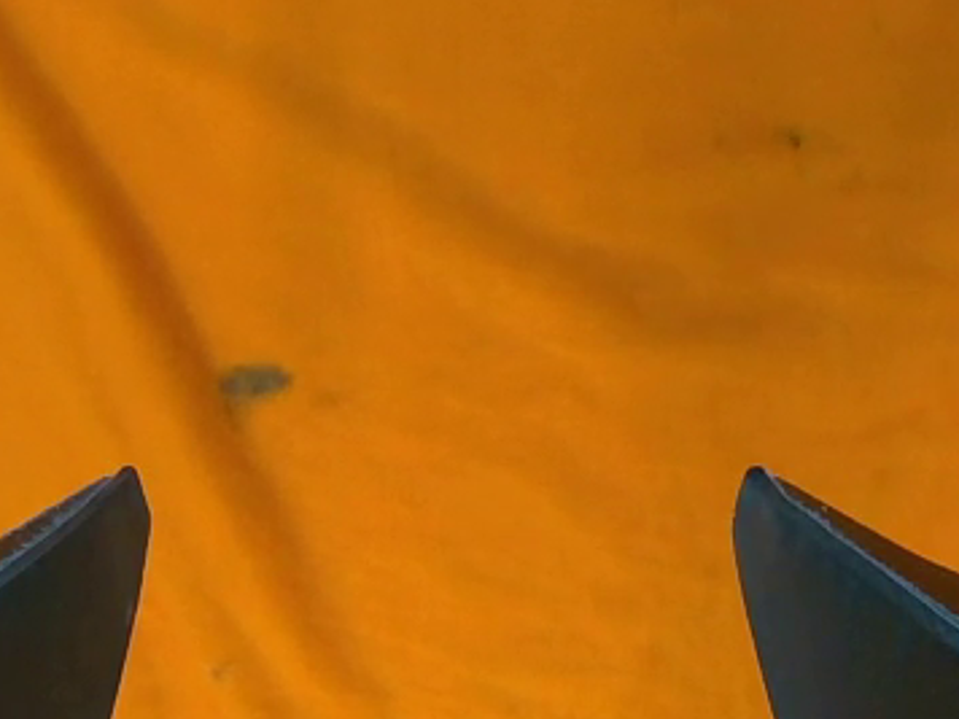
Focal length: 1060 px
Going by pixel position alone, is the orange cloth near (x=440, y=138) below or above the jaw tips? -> Above.
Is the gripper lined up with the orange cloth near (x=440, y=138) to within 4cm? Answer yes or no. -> Yes.
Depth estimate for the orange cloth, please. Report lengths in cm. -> 23.8cm.
